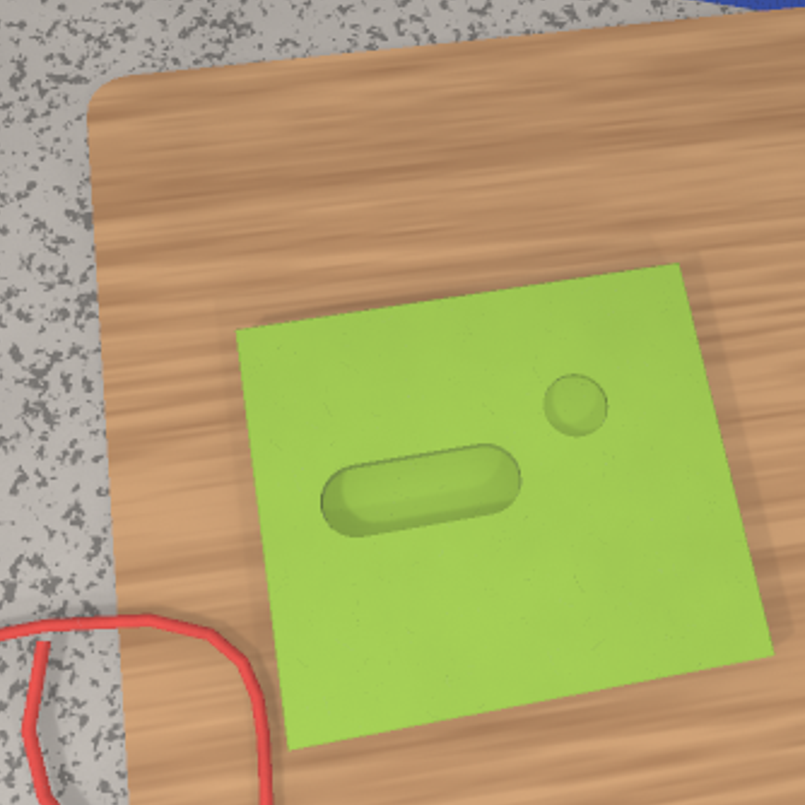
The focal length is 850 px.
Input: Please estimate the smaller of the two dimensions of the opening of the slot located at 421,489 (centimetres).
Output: 2.4
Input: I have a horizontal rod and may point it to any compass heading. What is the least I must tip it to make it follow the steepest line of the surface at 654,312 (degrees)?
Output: 0
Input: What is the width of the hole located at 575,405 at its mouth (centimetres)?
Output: 2.2
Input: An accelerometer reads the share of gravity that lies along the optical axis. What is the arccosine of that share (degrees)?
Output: 15
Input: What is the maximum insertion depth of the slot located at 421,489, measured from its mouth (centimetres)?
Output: 0.6
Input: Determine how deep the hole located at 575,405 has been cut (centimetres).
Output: 0.3
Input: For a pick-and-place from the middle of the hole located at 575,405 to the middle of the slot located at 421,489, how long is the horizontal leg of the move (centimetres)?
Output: 5.9
